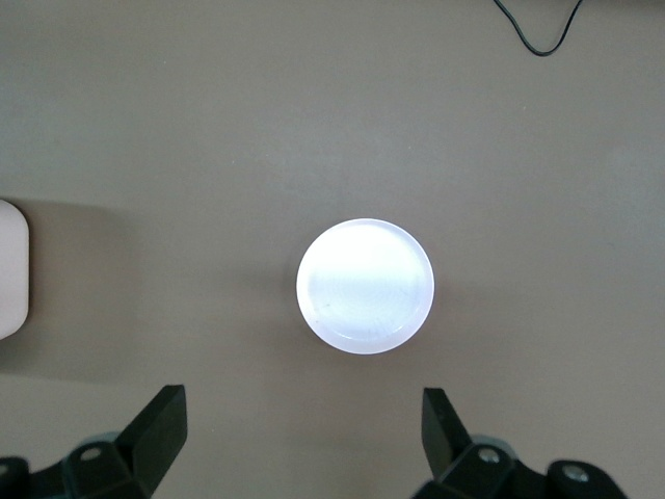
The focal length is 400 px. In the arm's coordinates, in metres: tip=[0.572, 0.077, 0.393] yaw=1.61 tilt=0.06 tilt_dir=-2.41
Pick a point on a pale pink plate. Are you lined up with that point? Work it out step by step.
Pale pink plate: pixel (365, 286)
Where the gripper would land: (336, 275)
Gap right in the image ≈ 0.039 m
Gap up in the image ≈ -0.016 m
Image right, in the arm's axes = (cos(yaw), sin(yaw)) = (cos(1.61), sin(1.61)) = (-0.039, 0.999)
Image up, in the arm's axes = (-sin(yaw), cos(yaw)) = (-0.999, -0.039)
Move = gap right × image right + gap up × image up = 0.039 × (-0.039, 0.999) + (-0.016) × (-0.999, -0.039) = (0.014, 0.040) m
Goal = tip + move = (0.572, 0.077) + (0.014, 0.040) = (0.586, 0.117) m
Distance to move = √(0.014² + 0.040²) = 0.042 m
Lined up (within 0.02 m)? 0.042 ≥ 0.02, so no
